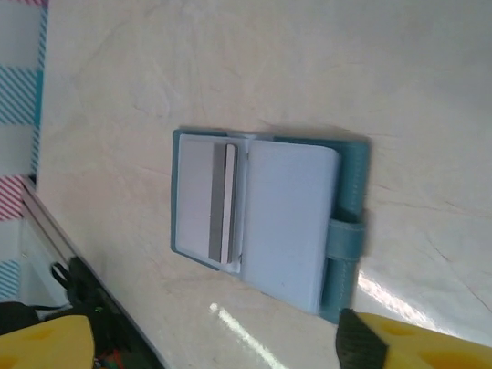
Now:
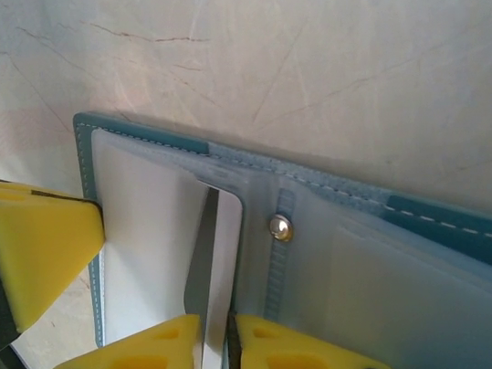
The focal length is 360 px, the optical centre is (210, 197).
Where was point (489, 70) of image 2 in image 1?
out of view
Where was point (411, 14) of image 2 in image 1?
out of view
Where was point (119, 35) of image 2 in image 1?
[341, 129]
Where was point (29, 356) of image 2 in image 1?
[173, 353]
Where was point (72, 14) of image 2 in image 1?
[307, 117]
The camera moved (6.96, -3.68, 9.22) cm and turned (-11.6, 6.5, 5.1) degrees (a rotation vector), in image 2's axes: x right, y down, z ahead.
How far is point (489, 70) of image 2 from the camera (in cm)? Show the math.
Match in image 1: out of view, so can't triangulate
Depth ≈ 5.3 cm
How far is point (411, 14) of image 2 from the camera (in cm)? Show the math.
Match in image 1: out of view, so can't triangulate
Depth ≈ 5.7 cm
